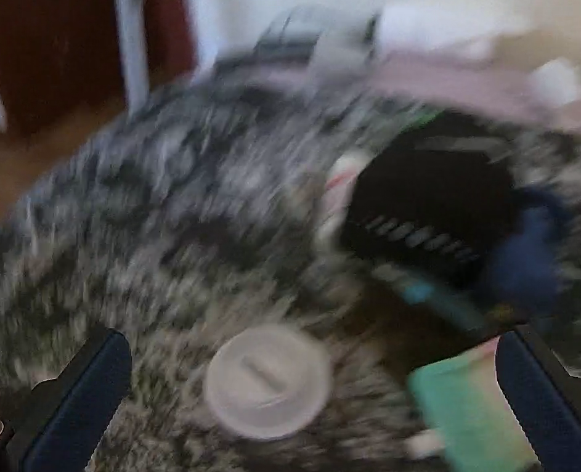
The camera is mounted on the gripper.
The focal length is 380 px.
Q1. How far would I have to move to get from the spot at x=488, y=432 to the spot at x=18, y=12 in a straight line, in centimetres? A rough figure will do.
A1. Best guess: 164 cm.

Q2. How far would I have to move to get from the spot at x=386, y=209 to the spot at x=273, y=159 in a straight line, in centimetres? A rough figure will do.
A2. Best guess: 16 cm.

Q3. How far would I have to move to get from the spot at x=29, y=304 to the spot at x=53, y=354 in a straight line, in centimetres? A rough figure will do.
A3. Best guess: 5 cm.

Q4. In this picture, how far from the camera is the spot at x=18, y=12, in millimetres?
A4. Estimated at 1056 mm.

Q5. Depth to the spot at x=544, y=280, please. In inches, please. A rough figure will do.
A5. 8 in from the camera.

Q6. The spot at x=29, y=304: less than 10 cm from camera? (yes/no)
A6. No

